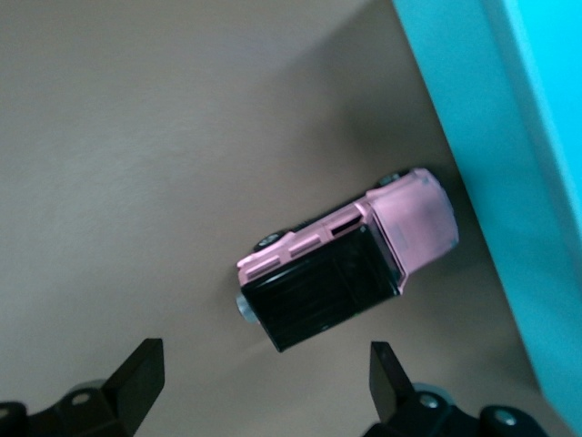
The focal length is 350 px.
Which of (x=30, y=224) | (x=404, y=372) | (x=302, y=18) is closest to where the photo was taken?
(x=404, y=372)

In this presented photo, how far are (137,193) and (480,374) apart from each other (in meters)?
0.249

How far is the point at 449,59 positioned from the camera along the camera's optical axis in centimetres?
15.3

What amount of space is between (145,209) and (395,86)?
15.9 cm

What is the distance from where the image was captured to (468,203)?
0.207 meters

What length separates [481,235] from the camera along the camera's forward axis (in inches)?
8.37

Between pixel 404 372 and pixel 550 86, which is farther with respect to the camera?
pixel 550 86

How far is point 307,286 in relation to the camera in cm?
17.4

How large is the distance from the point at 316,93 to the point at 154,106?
0.294 feet

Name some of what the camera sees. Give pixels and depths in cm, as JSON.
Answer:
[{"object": "pink jeep toy", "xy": [350, 273], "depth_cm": 17.2}]

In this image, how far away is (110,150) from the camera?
0.653 feet

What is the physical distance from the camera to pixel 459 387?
237mm

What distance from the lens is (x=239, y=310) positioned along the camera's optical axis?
22.0 centimetres

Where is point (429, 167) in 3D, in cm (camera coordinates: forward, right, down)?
(20.3, 7.9, -3.0)

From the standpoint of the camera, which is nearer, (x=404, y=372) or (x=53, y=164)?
(x=404, y=372)

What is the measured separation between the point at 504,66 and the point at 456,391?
0.692ft

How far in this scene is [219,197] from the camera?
20.6cm

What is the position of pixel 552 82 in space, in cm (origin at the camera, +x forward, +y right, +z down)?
(19.2, 14.3, -7.6)
